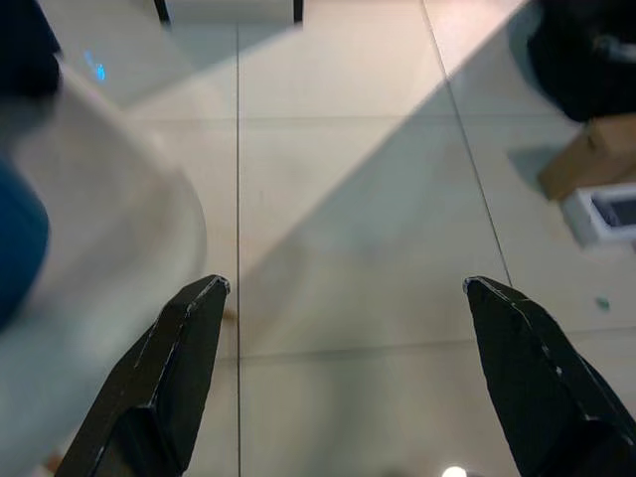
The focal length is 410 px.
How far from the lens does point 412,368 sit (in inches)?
31.56

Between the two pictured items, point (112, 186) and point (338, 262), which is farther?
point (338, 262)

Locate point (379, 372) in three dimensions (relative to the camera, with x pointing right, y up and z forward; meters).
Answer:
(0.114, -0.267, 0.798)

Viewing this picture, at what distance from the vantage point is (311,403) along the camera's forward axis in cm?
77.1

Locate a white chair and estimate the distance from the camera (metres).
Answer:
[89,288], 0.396 metres

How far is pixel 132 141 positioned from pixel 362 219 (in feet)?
1.79

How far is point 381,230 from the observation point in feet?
2.93

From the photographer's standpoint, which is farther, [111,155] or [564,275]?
[564,275]

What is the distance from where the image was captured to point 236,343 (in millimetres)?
790

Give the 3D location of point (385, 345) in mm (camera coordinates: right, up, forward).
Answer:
(128, -217, 811)

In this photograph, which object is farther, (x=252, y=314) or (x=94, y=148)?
(x=252, y=314)

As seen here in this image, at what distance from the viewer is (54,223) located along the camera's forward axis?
1.377 feet

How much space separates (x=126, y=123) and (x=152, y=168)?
2.85 inches

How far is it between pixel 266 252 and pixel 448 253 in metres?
0.39

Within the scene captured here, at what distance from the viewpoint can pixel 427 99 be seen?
3.476ft

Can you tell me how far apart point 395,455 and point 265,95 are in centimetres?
86.5

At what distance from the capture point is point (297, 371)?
2.582ft

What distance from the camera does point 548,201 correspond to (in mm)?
952
